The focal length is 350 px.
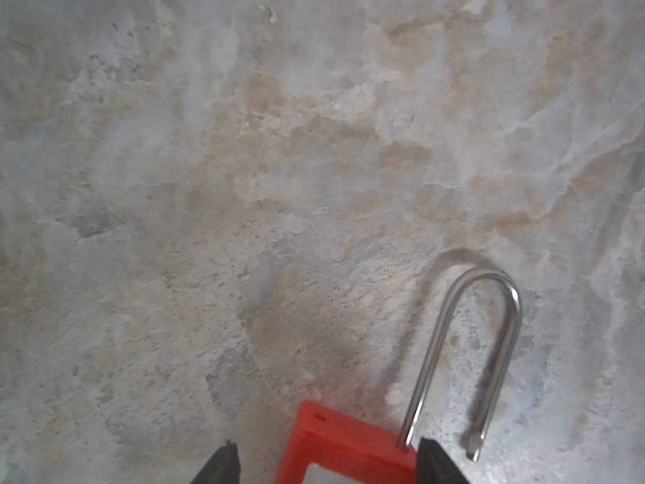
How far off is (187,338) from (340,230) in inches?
2.37

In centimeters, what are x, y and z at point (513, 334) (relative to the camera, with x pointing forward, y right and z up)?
(11.4, 6.4, -2.9)

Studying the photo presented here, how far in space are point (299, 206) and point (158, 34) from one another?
0.224 feet

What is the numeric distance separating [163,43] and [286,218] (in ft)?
0.216

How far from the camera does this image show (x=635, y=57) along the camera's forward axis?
0.118 meters

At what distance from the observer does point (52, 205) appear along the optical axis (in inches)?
4.45

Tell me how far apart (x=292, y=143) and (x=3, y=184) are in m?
0.094

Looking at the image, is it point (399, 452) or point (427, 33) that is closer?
point (399, 452)

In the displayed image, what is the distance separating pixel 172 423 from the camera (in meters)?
0.111

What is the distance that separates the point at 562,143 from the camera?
11.7 centimetres

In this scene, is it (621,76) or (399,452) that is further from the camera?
(621,76)

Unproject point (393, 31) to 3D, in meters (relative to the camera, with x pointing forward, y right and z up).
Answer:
(0.117, 0.023, 0.064)

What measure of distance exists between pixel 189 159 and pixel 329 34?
59 millimetres

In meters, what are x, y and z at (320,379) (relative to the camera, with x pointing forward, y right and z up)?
(0.112, -0.001, -0.043)

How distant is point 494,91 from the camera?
11.7cm

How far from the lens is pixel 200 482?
75mm

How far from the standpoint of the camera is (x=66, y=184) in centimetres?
11.3

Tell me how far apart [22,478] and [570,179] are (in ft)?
0.671

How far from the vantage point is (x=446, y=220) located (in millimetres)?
115

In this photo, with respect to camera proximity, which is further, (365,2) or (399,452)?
(365,2)

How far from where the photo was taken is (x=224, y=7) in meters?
0.116
